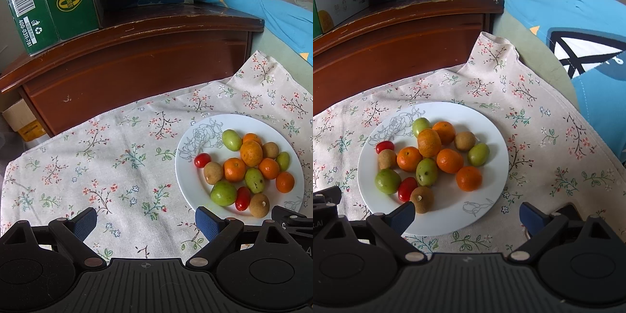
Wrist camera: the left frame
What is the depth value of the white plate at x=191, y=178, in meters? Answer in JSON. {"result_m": 0.227}
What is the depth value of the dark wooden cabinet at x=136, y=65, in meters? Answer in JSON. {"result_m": 0.267}
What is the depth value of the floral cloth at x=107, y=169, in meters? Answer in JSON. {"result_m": 0.258}
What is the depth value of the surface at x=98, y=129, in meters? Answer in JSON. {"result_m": 0.302}
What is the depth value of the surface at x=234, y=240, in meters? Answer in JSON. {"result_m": 0.075}
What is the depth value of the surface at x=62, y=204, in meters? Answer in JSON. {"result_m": 0.232}
